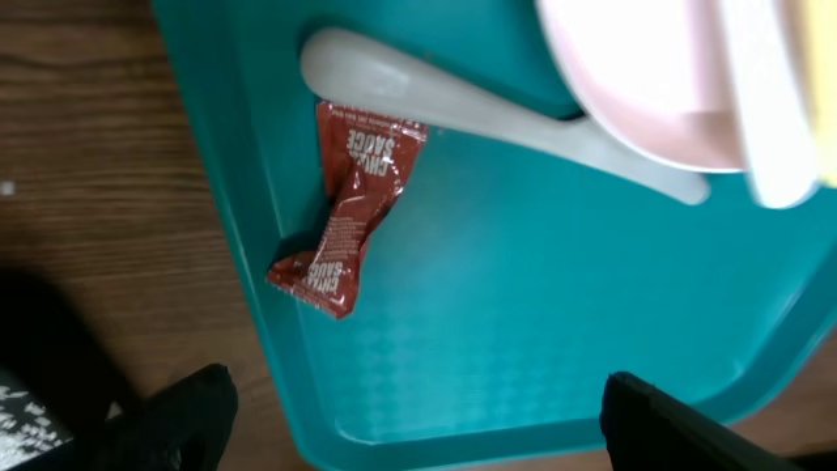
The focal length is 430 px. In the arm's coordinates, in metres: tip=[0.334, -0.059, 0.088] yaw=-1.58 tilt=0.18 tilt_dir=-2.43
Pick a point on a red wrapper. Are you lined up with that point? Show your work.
Red wrapper: at (370, 143)
Where the gripper would land: (392, 205)
Offset right in the picture: about -0.007 m
Offset up in the picture: about 0.026 m
Picture right, in the arm's axes = (cos(yaw), sin(yaw)) = (cos(-1.58), sin(-1.58)) = (-0.009, -1.000)
Picture up, in the arm's axes = (-sin(yaw), cos(yaw)) = (1.000, -0.009)
Move = offset right * picture right + offset up * picture up = -0.007 * (-0.009, -1.000) + 0.026 * (1.000, -0.009) = (0.026, 0.007) m
Target = tip + move = (0.334, -0.059) + (0.026, 0.007) = (0.360, -0.052) m
Length of the move = sqrt(0.026^2 + 0.007^2) = 0.027 m
Lined up (within 0.02 m)? 0.027 >= 0.02, so no
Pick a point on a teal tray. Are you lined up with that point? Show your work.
Teal tray: at (551, 279)
Where the gripper would land: (392, 205)
Offset right in the picture: about 0.076 m
Offset up in the picture: about -0.051 m
Picture right, in the arm's axes = (cos(yaw), sin(yaw)) = (cos(-1.58), sin(-1.58)) = (-0.009, -1.000)
Picture up, in the arm's axes = (-sin(yaw), cos(yaw)) = (1.000, -0.009)
Move = offset right * picture right + offset up * picture up = 0.076 * (-0.009, -1.000) + (-0.051) * (1.000, -0.009) = (-0.052, -0.076) m
Target = tip + move = (0.334, -0.059) + (-0.052, -0.076) = (0.282, -0.135) m
Length of the move = sqrt((-0.052)^2 + (-0.076)^2) = 0.092 m
Lined up (within 0.02 m)? 0.092 >= 0.02, so no
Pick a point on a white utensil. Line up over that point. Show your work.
White utensil: at (777, 136)
Where the gripper would land: (392, 205)
Offset right in the picture: about 0.128 m
Offset up in the picture: about 0.032 m
Picture right, in the arm's axes = (cos(yaw), sin(yaw)) = (cos(-1.58), sin(-1.58)) = (-0.009, -1.000)
Picture up, in the arm's axes = (-sin(yaw), cos(yaw)) = (1.000, -0.009)
Move = offset right * picture right + offset up * picture up = 0.128 * (-0.009, -1.000) + 0.032 * (1.000, -0.009) = (0.031, -0.128) m
Target = tip + move = (0.334, -0.059) + (0.031, -0.128) = (0.365, -0.187) m
Length of the move = sqrt(0.031^2 + (-0.128)^2) = 0.132 m
Lined up already (within 0.02 m)? 0.132 >= 0.02, so no
